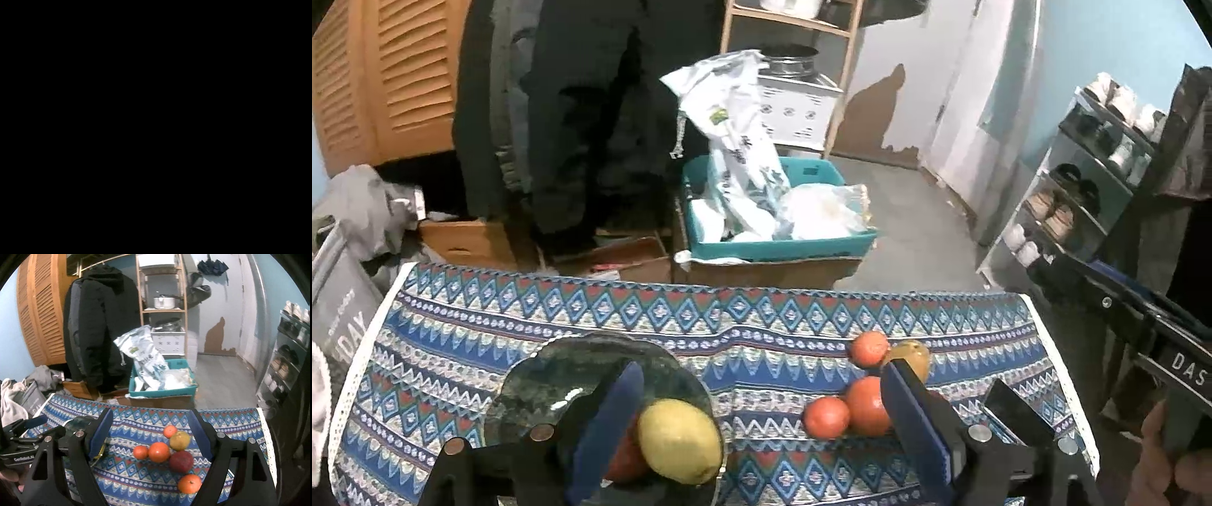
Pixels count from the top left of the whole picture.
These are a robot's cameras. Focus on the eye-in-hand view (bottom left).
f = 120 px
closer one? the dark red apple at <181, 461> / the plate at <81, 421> The dark red apple.
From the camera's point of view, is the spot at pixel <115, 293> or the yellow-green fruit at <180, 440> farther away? The spot at pixel <115, 293> is the farther one.
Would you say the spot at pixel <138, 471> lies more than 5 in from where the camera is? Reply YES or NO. YES
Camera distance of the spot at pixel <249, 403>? I'd estimate 81.8 cm.
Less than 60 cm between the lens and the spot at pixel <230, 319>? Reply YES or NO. NO
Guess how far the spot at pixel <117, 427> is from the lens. Roughly 41.2 cm.
